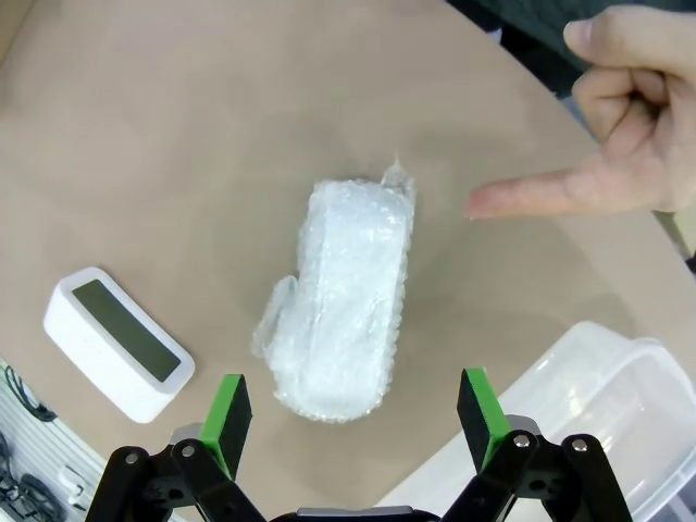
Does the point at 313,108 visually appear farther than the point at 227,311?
No

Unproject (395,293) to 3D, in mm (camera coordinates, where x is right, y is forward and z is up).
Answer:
(28, 234, -14)

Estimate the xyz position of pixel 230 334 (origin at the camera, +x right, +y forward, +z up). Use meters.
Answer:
(-0.102, 0.331, -0.056)

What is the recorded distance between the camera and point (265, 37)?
0.268 metres

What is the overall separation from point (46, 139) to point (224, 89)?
0.202m

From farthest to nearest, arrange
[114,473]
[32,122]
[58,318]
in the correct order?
[32,122] → [58,318] → [114,473]

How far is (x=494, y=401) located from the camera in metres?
0.113

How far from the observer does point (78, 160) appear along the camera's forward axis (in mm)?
300

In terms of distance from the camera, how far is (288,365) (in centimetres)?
24.4

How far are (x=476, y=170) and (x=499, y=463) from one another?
9.46 inches

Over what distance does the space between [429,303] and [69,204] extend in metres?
0.343

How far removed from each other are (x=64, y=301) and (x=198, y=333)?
0.122 metres

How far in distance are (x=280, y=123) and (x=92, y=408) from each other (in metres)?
0.370

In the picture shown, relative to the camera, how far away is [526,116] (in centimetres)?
27.1

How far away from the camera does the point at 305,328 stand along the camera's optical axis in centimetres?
23.5

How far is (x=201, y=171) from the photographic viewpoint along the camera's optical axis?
29.7 cm

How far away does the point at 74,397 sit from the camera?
368 millimetres

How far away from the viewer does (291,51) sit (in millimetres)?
270

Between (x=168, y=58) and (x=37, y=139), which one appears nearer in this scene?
(x=168, y=58)

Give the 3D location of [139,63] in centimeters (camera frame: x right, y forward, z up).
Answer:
(-17.9, 27.6, 17.6)

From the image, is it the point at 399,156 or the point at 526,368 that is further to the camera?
the point at 526,368

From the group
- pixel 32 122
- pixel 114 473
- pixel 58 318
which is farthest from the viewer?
pixel 32 122

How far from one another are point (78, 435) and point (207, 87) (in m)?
0.428
